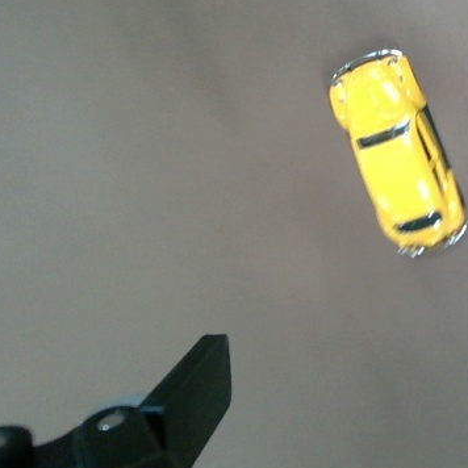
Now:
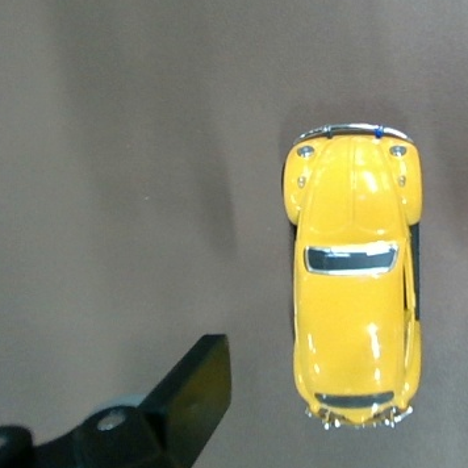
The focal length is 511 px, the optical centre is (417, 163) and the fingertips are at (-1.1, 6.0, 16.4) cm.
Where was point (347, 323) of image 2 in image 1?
[394, 173]
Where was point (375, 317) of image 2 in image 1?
[409, 164]
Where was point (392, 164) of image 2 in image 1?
[392, 72]
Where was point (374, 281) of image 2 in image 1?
[401, 143]
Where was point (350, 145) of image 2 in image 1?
[364, 70]
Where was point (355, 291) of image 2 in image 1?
[391, 151]
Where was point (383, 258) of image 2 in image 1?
[402, 128]
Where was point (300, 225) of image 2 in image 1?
[350, 129]
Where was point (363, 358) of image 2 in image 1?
[412, 191]
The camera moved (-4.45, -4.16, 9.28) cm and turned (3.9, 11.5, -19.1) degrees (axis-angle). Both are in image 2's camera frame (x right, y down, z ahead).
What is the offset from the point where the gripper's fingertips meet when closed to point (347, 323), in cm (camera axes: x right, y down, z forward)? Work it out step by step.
Match in image 1: (394, 173)
Lens distortion: small
Corrected for the turn = (394, 173) rotated by (-3.9, -11.5, 19.1) degrees = (283, 182)
Shift in y = 182 - 323 = -141 px
Pixels from centre = 182 - 163 = 19 px
Depth = (focal length * move down - pixels from centre * move ahead) / shift = (511 * (-4.16) - 19 * 9.28) / (-141) = (-2125.76 - 176.32) / (-141) = -2302.08 / (-141) = 16.3 cm
Right of the camera = (x - centre x) * depth / focal length = (347 - 417) * 16.3 / 511 = -2.2 cm
Down from the camera = (y - centre y) * depth / focal length = (323 - 163) * 16.3 / 511 = 5.1 cm
From the fingertips = (right, down, depth) - fingertips = (-2.2, 5.1, 16.3) - (-1.1, 6.0, 16.4) = (-1.1, -0.9, -0.1) cm
If I closed now, would that point be between the fingertips? yes
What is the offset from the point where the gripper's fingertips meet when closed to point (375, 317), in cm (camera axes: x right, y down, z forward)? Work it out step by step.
Match in image 1: (409, 164)
Lens distortion: small
Corrected for the turn = (409, 164) rotated by (-3.9, -11.5, 19.1) degrees = (301, 179)
Shift in y = 179 - 317 = -138 px
Pixels from centre = 179 - 163 = 16 px
Depth = (focal length * move down - pixels from centre * move ahead) / shift = (511 * (-4.16) - 16 * 9.28) / (-138) = (-2125.76 - 148.48) / (-138) = -2274.24 / (-138) = 16.5 cm
Right of the camera = (x - centre x) * depth / focal length = (375 - 417) * 16.5 / 511 = -1.4 cm
Down from the camera = (y - centre y) * depth / focal length = (317 - 163) * 16.5 / 511 = 5.0 cm
From the fingertips = (right, down, depth) - fingertips = (-1.4, 5.0, 16.5) - (-1.1, 6.0, 16.4) = (-0.3, -1.0, 0.1) cm
If I closed now, would that point be between the fingertips? yes
